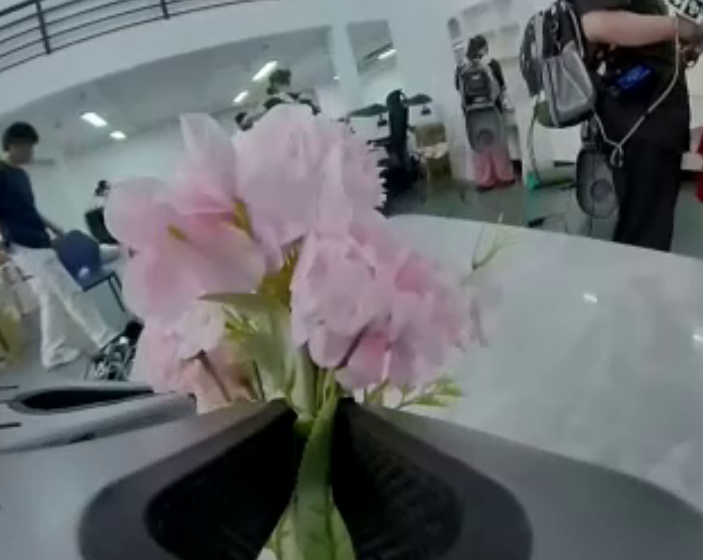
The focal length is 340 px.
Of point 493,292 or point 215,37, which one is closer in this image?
point 493,292

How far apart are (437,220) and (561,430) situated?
1.749ft

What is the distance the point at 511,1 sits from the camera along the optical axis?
8.125 ft

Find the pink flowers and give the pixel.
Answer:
(294, 240)

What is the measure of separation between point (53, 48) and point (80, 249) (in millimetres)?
2617

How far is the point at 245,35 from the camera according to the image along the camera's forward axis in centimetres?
331.8

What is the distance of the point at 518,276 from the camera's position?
1.495 feet

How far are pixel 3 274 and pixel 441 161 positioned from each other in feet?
16.582

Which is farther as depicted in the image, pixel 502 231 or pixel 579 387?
pixel 502 231

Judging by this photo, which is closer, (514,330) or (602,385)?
(602,385)

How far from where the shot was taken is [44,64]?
2422 millimetres

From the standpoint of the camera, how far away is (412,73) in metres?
4.034

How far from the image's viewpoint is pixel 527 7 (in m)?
2.404

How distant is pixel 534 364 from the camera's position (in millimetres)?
317

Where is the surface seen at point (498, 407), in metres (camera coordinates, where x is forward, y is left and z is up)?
(0.287, -0.128, -0.113)

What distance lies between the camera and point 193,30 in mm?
3033

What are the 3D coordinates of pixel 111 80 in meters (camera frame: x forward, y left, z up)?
(3.015, 2.820, 2.315)

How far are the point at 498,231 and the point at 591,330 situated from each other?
0.973 ft
